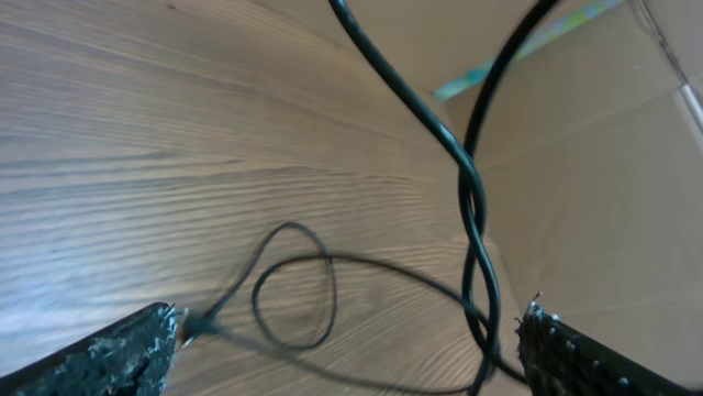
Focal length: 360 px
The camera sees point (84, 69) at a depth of 29.5cm.
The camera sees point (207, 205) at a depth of 33.5cm.
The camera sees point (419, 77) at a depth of 84.5cm.
